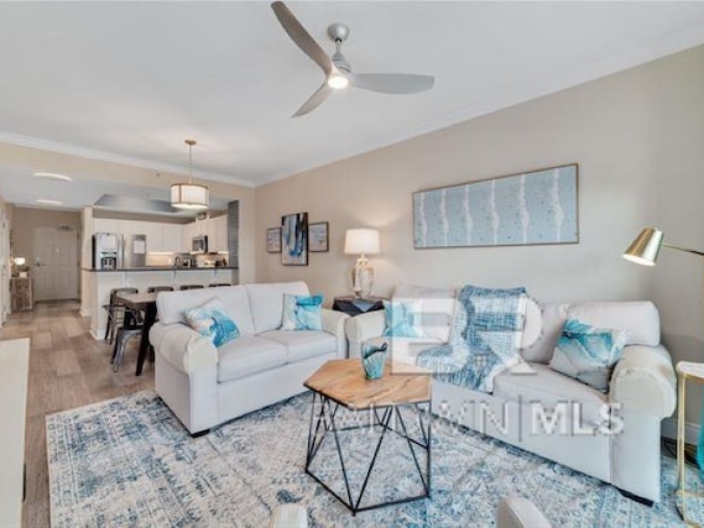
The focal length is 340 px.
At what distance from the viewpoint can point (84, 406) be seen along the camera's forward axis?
8.99 ft

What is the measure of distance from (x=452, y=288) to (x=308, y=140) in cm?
242

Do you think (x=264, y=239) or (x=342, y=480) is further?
(x=264, y=239)

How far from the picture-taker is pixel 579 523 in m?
1.59

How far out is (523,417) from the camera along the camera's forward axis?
6.90ft

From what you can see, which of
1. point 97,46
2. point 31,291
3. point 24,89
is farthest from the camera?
point 31,291

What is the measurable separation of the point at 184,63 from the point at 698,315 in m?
3.89

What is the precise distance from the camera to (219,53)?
2320mm

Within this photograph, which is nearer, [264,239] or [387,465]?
[387,465]

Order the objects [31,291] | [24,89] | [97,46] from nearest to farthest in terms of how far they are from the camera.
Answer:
[97,46], [24,89], [31,291]

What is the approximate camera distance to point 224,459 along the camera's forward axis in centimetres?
206

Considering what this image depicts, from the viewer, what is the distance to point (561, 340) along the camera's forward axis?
2.24m

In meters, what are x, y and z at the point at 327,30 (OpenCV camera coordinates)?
(-0.15, -1.44, 2.06)

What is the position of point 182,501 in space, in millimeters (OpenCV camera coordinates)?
(-873, 1220, 1710)

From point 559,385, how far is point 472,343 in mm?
713

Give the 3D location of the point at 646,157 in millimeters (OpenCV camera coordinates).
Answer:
(2033, -736, 2361)

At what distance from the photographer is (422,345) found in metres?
2.78

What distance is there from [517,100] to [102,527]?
12.9ft

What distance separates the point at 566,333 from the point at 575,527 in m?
1.07

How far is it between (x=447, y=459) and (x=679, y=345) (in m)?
1.73

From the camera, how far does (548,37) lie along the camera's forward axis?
2.22 m

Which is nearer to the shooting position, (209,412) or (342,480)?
(342,480)

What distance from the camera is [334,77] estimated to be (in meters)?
1.98
